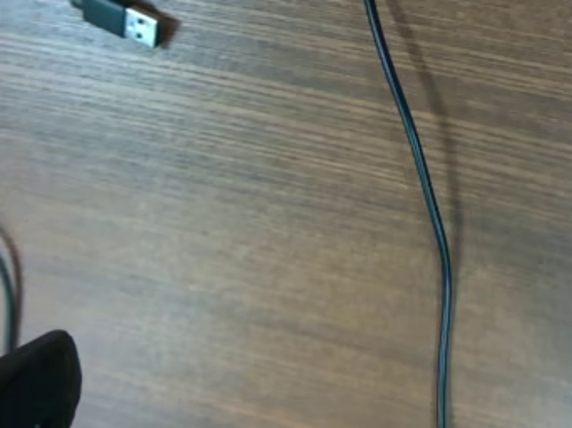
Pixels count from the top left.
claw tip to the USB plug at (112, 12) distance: 16.0 cm
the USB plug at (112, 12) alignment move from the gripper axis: left by 8.5 cm, up by 3.9 cm
